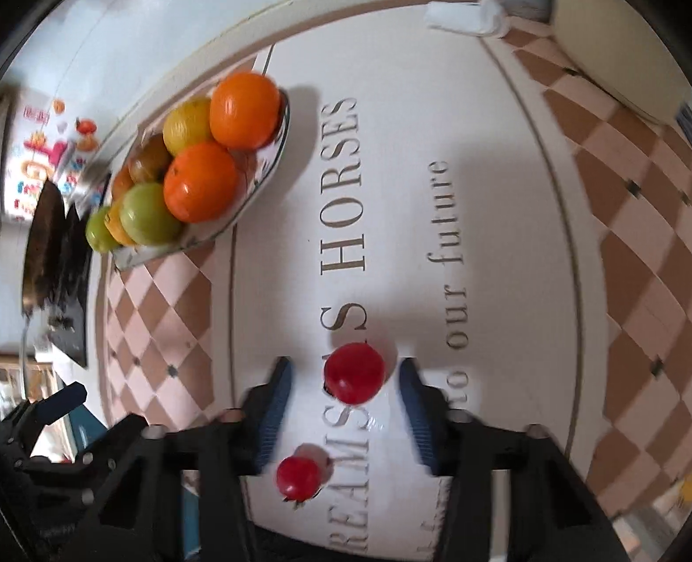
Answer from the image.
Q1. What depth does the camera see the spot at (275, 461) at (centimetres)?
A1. 15.5 centimetres

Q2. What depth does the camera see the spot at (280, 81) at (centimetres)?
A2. 21.5 centimetres

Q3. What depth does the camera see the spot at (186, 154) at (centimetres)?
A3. 15.5 centimetres

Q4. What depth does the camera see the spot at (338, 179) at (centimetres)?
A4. 17.1 centimetres

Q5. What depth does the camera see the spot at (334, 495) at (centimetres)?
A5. 13.8 centimetres

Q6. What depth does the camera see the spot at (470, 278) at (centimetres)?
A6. 13.4 centimetres

